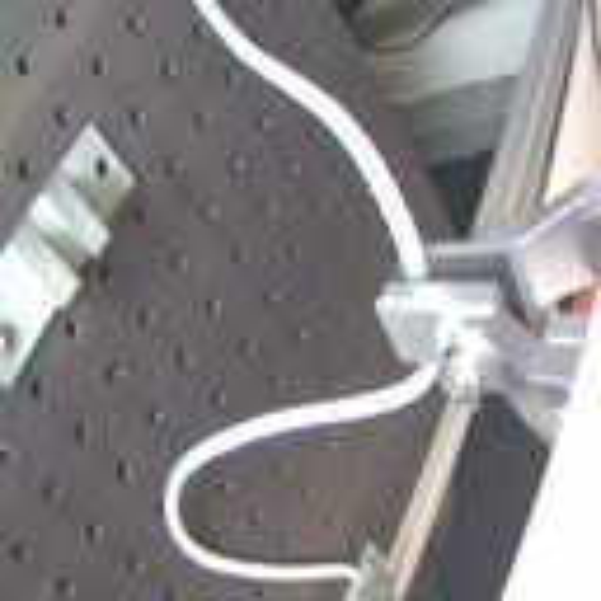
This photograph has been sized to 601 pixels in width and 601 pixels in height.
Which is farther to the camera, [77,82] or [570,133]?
[570,133]

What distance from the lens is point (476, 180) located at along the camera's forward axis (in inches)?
44.43

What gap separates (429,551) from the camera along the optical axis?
0.386 m

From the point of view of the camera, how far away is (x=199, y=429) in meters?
0.238

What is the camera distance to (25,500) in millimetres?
186

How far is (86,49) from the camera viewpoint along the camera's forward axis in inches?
7.88

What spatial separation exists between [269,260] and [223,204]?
35 millimetres

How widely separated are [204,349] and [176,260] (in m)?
0.036

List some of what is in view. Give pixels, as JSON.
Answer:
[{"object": "cable", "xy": [307, 105]}, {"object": "fixture", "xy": [58, 223]}]

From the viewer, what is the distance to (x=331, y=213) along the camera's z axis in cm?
28.7

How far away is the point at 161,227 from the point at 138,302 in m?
0.029

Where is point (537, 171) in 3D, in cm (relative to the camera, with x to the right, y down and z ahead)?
(20.8, -8.3, 38.7)

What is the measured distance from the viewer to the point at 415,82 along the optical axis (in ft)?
3.937

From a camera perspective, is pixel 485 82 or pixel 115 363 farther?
pixel 485 82

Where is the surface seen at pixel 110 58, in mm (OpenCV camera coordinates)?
(-86, -83, 207)

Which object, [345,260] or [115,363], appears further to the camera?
[345,260]

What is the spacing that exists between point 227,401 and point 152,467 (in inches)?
1.83

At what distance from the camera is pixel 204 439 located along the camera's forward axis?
23.9cm
